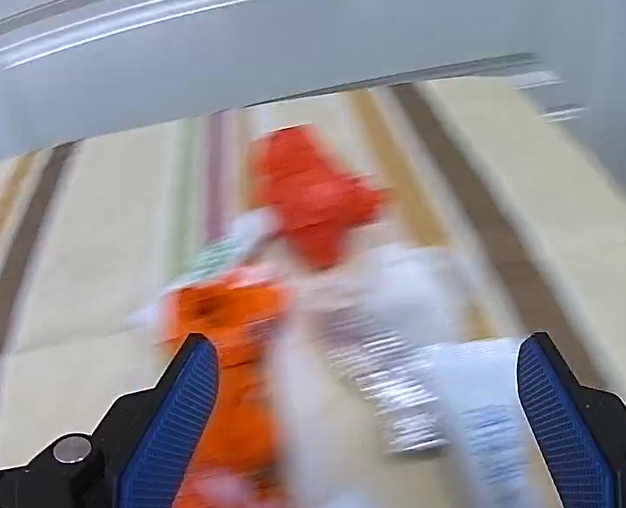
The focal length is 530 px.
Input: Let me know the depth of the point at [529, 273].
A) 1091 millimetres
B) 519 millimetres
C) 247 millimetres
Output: C
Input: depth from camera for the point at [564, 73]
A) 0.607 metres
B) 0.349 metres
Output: A
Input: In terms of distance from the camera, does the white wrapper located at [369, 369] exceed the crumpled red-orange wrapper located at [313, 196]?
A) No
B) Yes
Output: A
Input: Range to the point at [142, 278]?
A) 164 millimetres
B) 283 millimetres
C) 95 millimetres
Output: B
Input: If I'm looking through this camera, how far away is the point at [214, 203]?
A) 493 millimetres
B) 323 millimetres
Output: B
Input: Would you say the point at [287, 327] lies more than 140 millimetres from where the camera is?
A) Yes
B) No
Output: A
